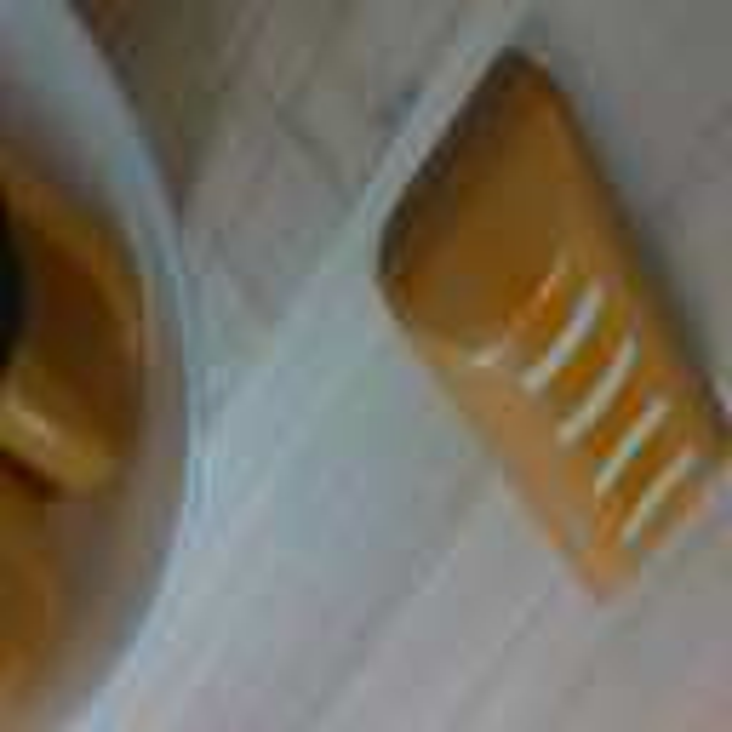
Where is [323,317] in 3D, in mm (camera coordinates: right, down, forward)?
(-10, -8, 167)

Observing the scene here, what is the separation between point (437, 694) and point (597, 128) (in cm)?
12.5

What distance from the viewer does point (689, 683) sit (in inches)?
8.85

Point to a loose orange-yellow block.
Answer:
(546,357)

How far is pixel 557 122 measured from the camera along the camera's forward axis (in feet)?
0.49

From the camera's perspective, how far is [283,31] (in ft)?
0.48

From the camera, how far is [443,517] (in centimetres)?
18.9

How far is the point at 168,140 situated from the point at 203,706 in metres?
0.11

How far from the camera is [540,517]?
0.588 ft

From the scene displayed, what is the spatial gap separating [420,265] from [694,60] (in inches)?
2.91

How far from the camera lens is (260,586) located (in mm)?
185

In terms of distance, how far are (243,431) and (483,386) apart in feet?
0.19

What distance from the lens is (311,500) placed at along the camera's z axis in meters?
0.18

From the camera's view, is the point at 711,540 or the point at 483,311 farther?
the point at 711,540

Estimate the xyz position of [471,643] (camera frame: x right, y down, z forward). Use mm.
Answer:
(30, 60, 204)

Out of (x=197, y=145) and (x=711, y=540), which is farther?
(x=711, y=540)

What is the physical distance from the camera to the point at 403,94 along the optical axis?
155 mm
